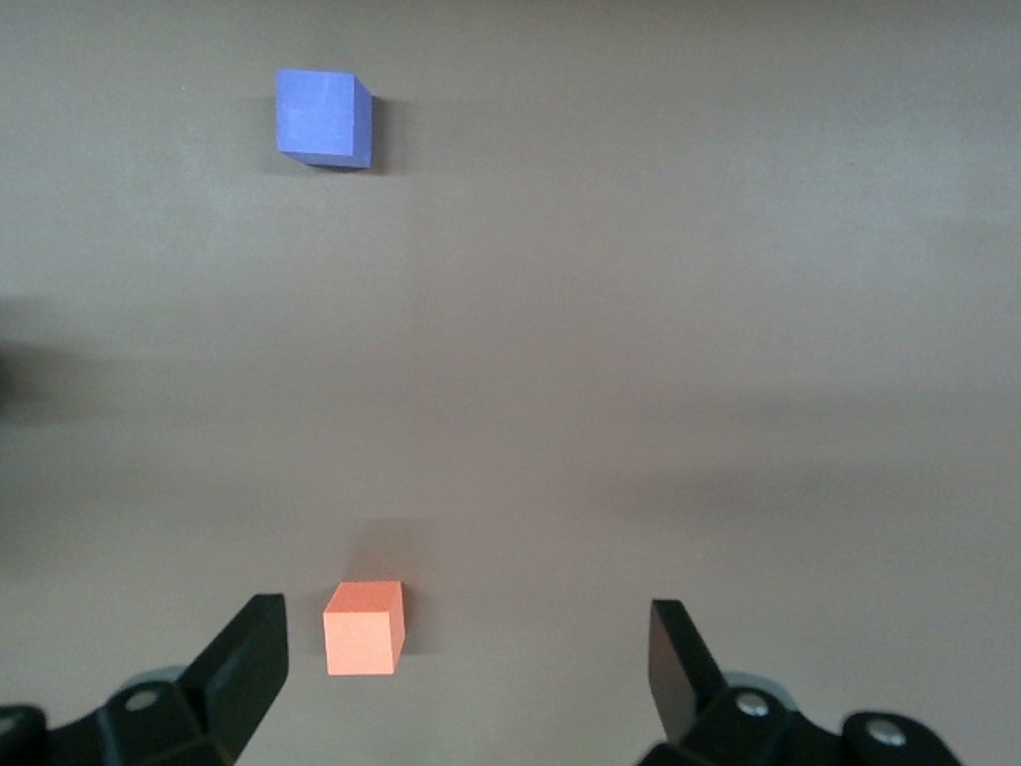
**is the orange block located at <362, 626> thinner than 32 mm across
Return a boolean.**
false

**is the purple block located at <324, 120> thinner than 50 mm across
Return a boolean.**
false

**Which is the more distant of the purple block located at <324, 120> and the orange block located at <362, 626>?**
I'd go with the orange block.

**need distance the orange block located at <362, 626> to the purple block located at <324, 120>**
Straight line: 42.8 cm.

